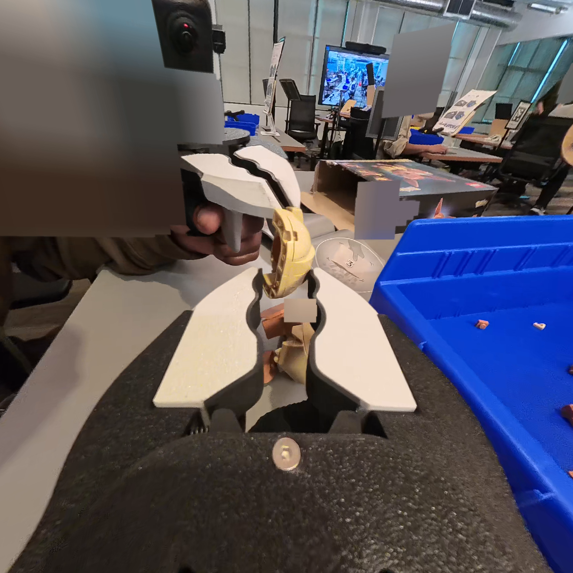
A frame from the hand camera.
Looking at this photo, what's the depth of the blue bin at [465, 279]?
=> 21.6 cm
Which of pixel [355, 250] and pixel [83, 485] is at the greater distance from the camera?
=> pixel [355, 250]
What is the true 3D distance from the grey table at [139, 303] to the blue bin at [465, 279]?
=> 33.0 cm
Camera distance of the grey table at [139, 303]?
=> 26.9 cm
